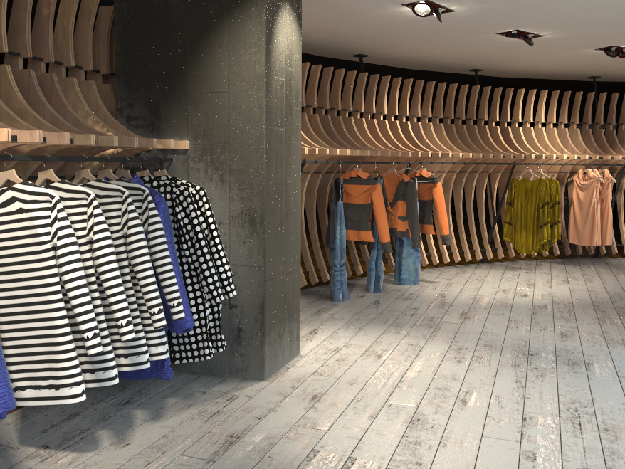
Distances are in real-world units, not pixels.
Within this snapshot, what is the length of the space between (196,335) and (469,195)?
594cm

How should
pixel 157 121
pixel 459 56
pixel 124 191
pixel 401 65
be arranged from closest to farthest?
pixel 124 191
pixel 157 121
pixel 459 56
pixel 401 65

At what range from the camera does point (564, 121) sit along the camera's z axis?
9255 millimetres

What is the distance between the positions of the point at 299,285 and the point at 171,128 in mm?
1441

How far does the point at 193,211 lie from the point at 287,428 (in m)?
1.35

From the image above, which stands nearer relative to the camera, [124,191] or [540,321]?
[124,191]

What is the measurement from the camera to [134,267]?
3293 millimetres

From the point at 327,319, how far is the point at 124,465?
2954 millimetres

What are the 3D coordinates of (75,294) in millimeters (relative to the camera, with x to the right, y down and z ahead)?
(-1042, 262, 2816)

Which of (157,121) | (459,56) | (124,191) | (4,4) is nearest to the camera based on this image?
(124,191)

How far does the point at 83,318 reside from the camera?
2.81 metres

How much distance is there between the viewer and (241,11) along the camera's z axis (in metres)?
3.93

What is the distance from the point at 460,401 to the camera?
3.79m

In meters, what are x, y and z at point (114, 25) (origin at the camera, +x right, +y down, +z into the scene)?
(-1.46, -1.54, 4.65)

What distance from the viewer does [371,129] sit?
25.5ft

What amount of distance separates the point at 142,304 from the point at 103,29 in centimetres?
213

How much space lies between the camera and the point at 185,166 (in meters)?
4.19

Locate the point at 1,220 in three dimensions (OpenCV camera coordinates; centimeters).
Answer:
(-143, -7, 295)

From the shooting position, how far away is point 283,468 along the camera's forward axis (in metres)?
2.97

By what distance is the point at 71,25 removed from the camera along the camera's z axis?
414cm

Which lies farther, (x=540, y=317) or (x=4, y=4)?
(x=540, y=317)

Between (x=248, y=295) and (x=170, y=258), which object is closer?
(x=170, y=258)

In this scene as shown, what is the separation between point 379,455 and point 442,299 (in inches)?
145
